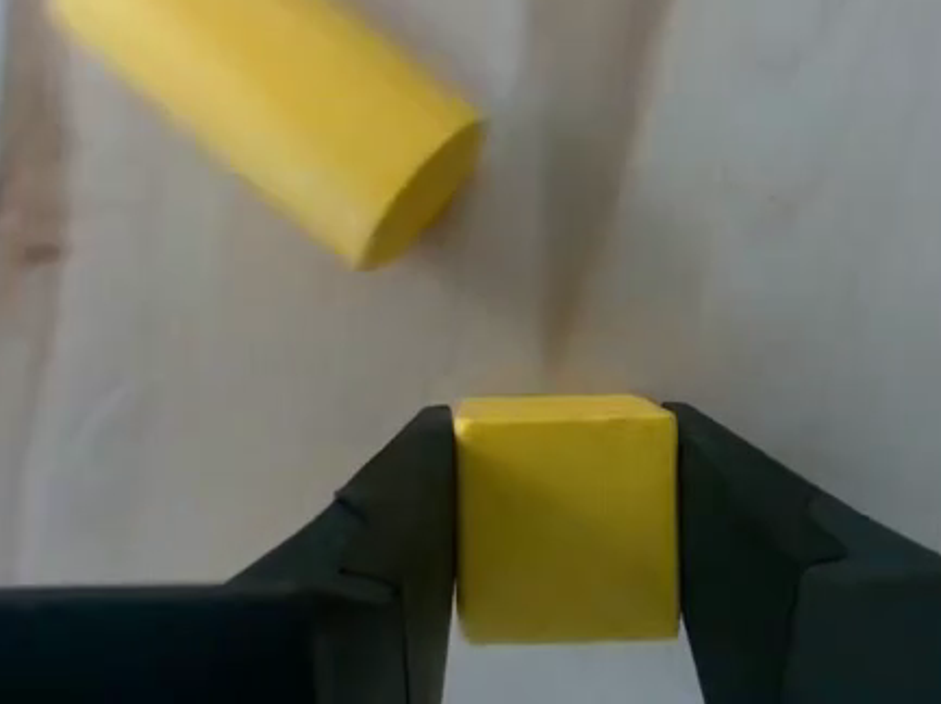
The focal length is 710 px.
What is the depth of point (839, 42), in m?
0.120
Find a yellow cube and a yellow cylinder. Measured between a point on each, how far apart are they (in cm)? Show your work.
Yellow cube: pixel (566, 511), depth ≈ 9.0 cm
Yellow cylinder: pixel (255, 85), depth ≈ 9.7 cm
Offset in the image plane ≈ 7.1 cm
Depth offset = 9.7 − 9.0 = 0.7 cm
Straight-line distance = √(offset in the image plane² + depth offset²) = √(7.1² + 0.7²) = 7.1 cm
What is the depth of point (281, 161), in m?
0.099
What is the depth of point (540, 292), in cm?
12.2
